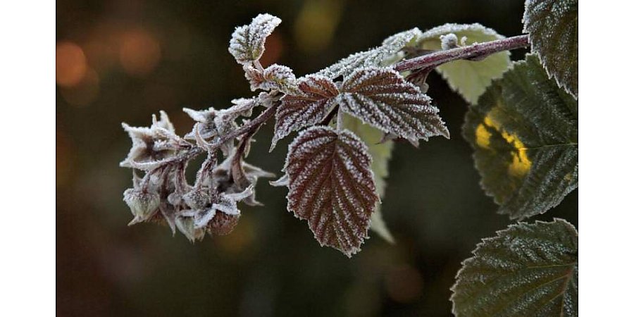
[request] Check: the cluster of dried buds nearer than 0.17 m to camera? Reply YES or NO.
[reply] NO
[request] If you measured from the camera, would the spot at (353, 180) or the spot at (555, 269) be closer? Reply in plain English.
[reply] The spot at (353, 180) is closer to the camera.
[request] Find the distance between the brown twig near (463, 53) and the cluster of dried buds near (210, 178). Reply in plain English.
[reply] Around 0.093 m, point to point.
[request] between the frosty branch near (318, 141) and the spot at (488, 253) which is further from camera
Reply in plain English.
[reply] The spot at (488, 253).
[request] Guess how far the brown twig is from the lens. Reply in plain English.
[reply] Close to 0.316 m.
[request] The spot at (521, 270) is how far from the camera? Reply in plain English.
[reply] Estimated at 0.358 m.
